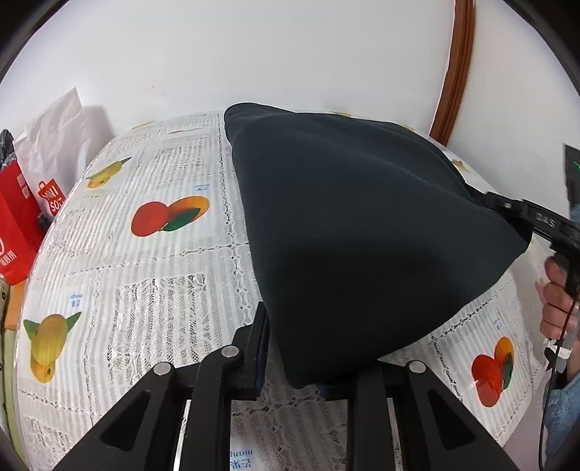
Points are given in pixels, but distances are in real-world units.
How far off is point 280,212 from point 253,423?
0.119 m

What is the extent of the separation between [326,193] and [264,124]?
0.125 meters

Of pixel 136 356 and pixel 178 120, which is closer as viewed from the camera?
pixel 136 356

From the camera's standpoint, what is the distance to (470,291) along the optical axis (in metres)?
0.086

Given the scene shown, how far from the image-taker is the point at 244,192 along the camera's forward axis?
146 mm

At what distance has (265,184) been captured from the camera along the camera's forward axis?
0.140 meters

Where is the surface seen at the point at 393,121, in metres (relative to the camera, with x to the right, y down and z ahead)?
(0.333, -0.406, 0.553)

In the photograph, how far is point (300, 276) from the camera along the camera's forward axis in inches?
3.79

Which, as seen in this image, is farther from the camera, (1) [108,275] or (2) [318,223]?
(1) [108,275]

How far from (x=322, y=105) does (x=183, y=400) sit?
61.7 cm

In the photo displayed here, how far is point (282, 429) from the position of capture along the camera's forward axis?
3.53 inches

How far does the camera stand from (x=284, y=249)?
0.352ft

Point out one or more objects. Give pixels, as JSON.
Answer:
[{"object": "dark garment", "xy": [363, 232]}]

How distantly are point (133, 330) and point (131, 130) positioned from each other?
1.534ft

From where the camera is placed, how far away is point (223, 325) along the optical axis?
5.03 inches

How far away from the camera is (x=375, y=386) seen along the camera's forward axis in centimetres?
6.0

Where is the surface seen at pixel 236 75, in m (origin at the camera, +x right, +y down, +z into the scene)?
(-0.112, -0.396, 0.376)
